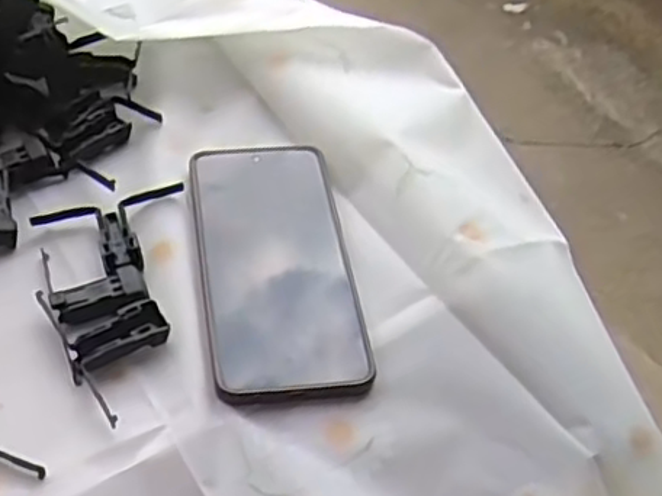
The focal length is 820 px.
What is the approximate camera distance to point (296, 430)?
37.6 centimetres

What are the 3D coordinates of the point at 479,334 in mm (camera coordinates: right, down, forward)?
(72, 44, 417)

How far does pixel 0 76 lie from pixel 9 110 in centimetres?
2.2

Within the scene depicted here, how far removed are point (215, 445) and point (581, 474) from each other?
160 millimetres

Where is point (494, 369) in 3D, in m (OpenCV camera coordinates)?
(0.077, 0.059, 0.404)

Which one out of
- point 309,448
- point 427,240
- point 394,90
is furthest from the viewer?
point 394,90

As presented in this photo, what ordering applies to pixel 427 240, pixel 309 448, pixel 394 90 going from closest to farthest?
pixel 309 448
pixel 427 240
pixel 394 90

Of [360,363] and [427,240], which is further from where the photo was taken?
[427,240]

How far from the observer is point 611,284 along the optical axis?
52.95 inches

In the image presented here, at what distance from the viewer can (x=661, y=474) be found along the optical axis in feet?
1.271

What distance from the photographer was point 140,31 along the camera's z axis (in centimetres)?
53.9

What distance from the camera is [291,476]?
1.157ft

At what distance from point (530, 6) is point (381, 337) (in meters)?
1.397

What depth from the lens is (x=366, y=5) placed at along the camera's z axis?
1.539m

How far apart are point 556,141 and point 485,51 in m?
0.254

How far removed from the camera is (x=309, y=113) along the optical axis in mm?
506

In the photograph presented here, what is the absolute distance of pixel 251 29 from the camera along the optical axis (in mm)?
551

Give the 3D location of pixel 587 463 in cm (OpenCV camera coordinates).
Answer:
(11.1, 9.5, 36.9)

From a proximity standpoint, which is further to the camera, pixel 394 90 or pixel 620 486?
pixel 394 90

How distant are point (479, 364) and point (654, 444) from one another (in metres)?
0.085

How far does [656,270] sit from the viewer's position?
129.6 centimetres

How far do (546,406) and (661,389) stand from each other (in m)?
0.815

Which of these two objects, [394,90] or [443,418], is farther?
[394,90]
